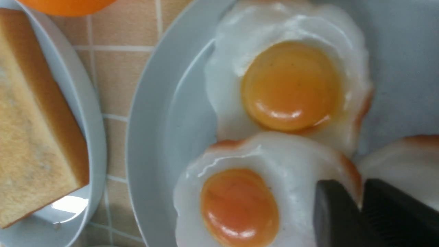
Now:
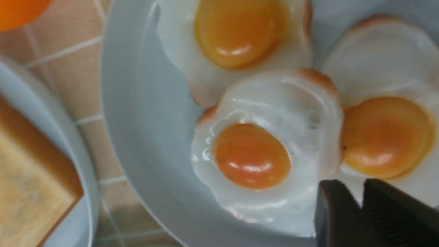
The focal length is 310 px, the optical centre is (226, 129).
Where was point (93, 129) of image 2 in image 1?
[118, 128]
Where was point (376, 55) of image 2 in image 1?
[421, 178]
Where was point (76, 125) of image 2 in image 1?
[104, 118]
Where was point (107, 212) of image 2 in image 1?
[106, 204]
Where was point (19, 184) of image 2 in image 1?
[36, 153]
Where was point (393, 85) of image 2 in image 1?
hidden
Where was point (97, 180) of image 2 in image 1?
[106, 173]
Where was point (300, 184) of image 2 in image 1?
out of view
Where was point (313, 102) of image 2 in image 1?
hidden
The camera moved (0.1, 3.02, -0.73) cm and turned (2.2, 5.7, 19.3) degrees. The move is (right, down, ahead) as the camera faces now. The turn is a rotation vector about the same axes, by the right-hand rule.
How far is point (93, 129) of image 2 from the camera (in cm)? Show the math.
In image 1: (118, 128)
Lens distortion: small
Without the rotation = (118, 128) rotated by (-2.2, -5.7, -19.3) degrees = (90, 183)
Disparity in y = 183 − 129 = 54 px
Pixels from centre = 183 − 129 = 54 px
Depth = (focal length × move down − pixels from centre × move ahead) ÷ disparity = (310 × 3.02 − 54 × (-0.73)) ÷ 54 = (936.2 − (-39.42)) ÷ 54 = 975.62 ÷ 54 = 18.1 cm
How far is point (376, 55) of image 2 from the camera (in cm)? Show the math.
In image 1: (421, 178)
Lens distortion: small
Without the rotation = (421, 178) rotated by (-2.2, -5.7, -19.3) degrees = (388, 128)
Disparity in y = 128 − 55 = 73 px
Pixels from centre = 128 − 129 = -1 px
Depth = (focal length × move down − pixels from centre × move ahead) ÷ disparity = (310 × 3.02 − (-1) × (-0.73)) ÷ 73 = (936.2 − 0.73) ÷ 73 = 935.47 ÷ 73 = 12.8 cm
